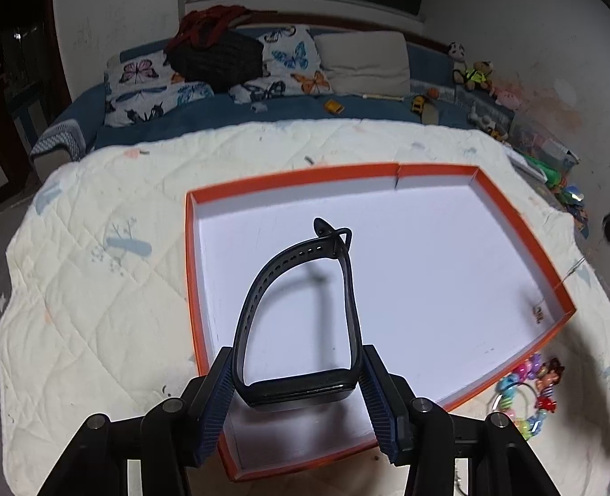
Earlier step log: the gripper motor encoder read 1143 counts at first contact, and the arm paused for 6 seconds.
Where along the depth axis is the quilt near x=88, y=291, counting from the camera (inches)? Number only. 6.2
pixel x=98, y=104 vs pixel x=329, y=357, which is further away pixel x=98, y=104
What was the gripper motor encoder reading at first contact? 1143 counts
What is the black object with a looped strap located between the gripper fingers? A fitness band or smartwatch
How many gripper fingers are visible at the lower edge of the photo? Two fingers
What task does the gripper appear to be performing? Picking up or placing a wristband
